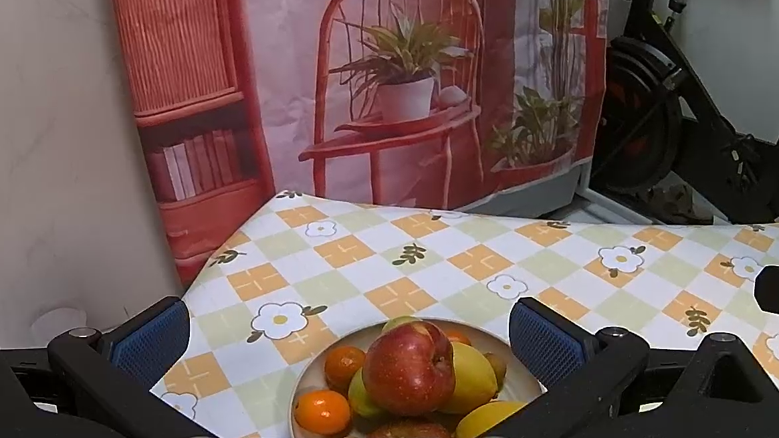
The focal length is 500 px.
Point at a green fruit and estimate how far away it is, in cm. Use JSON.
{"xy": [474, 374], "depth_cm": 32.8}
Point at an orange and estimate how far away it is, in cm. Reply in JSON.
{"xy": [321, 412], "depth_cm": 33.2}
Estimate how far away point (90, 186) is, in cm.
102.7
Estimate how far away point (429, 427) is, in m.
0.298
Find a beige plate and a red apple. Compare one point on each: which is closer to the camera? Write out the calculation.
Beige plate: at (518, 386), depth ≈ 36.1 cm
Red apple: at (407, 370), depth ≈ 28.9 cm
Comparison: 28.9 < 36.1
Answer: red apple
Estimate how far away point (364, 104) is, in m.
0.962
